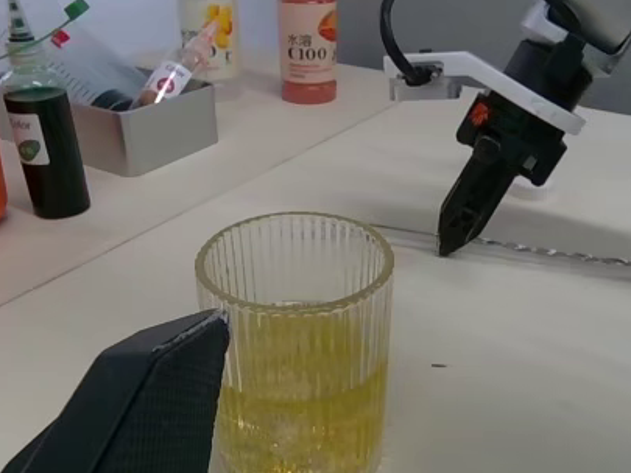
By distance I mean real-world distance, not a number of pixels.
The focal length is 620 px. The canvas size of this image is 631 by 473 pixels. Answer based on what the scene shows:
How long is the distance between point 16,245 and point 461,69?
11.80 inches

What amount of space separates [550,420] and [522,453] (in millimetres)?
25

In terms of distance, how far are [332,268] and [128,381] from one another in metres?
0.178

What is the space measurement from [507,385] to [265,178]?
284 millimetres

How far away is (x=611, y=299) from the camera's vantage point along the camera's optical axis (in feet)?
1.117

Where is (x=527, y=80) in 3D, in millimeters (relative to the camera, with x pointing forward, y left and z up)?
(337, -118, 87)

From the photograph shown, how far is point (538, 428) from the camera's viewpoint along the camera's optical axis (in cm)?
25.8

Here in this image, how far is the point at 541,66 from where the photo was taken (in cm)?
33.5

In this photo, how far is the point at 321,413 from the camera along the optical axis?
21.3 centimetres

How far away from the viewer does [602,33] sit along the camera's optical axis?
0.322 metres

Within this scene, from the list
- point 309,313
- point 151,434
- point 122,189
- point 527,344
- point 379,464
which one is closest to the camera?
point 151,434

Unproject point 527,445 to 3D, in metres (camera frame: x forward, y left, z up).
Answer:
(0.250, -0.090, -0.089)

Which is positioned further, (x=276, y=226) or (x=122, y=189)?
(x=122, y=189)

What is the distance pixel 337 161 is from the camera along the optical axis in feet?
1.757

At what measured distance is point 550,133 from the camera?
342 millimetres

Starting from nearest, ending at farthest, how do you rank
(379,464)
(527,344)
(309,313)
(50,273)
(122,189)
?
1. (309,313)
2. (379,464)
3. (527,344)
4. (50,273)
5. (122,189)

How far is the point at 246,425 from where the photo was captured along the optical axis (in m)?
0.219

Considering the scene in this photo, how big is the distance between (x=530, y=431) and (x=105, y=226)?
1.021ft

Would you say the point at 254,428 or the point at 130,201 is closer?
the point at 254,428

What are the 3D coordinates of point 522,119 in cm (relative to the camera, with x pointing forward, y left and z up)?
(33.9, -11.6, 6.6)

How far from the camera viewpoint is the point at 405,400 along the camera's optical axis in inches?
10.97

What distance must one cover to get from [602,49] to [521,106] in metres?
0.055

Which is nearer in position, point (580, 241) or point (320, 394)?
point (320, 394)
